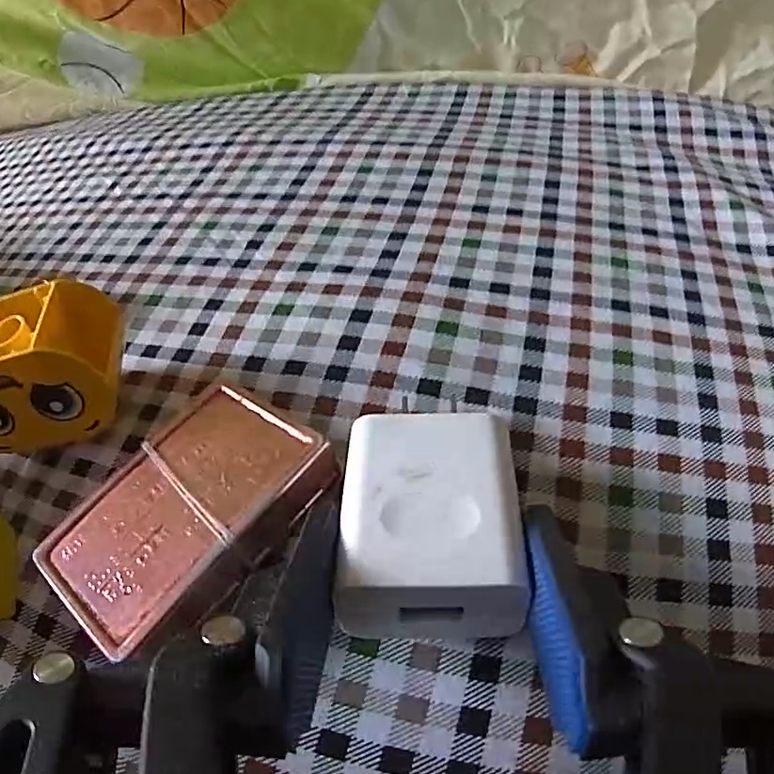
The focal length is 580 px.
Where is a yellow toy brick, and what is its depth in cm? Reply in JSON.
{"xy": [31, 380], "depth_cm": 13.1}
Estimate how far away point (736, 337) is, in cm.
17.4
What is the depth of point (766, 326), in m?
0.177
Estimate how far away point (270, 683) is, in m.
0.068
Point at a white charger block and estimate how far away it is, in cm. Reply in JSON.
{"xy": [433, 545], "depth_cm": 10.3}
